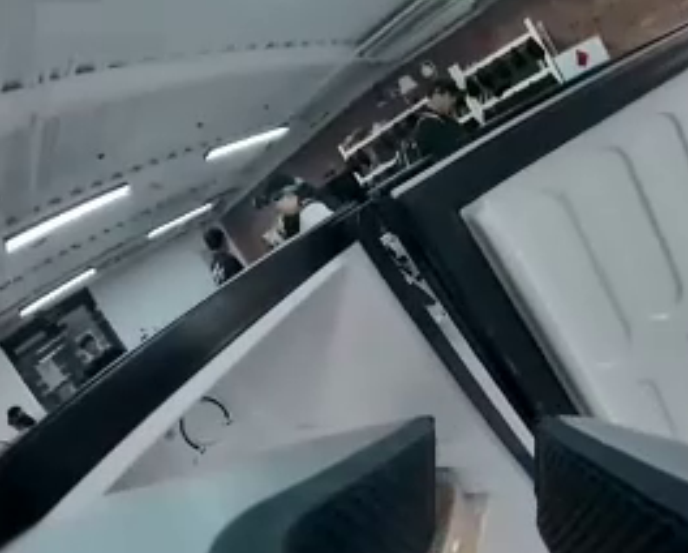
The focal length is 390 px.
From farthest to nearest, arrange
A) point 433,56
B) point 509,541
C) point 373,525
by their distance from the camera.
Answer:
1. point 433,56
2. point 509,541
3. point 373,525

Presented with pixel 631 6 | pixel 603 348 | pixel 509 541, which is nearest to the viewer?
pixel 603 348

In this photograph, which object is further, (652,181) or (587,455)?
(652,181)

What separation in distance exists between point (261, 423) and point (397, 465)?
0.321 metres

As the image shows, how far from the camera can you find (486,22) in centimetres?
358.5

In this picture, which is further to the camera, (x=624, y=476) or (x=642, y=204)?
(x=642, y=204)

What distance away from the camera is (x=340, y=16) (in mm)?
3461

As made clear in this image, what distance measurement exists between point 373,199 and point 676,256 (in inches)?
9.32

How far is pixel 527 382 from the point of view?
0.234 m

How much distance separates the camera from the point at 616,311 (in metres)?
0.239

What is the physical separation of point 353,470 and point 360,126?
4.968 metres

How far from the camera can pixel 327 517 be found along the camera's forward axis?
0.074m

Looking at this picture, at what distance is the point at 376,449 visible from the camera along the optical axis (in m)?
0.092

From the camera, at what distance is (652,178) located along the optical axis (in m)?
0.218

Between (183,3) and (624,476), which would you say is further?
(183,3)

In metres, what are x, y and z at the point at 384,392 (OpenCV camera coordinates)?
(0.028, 0.088, 0.298)

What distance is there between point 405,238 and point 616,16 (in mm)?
4479

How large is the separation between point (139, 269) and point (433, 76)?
4491mm

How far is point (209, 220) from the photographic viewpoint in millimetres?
5597

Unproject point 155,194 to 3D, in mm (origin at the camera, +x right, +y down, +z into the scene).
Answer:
(-2434, -977, 5077)

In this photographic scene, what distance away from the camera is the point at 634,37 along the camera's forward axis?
2768 mm

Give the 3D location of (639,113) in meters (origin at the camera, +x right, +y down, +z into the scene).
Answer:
(0.202, -0.116, 0.207)

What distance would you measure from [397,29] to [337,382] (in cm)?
451.2
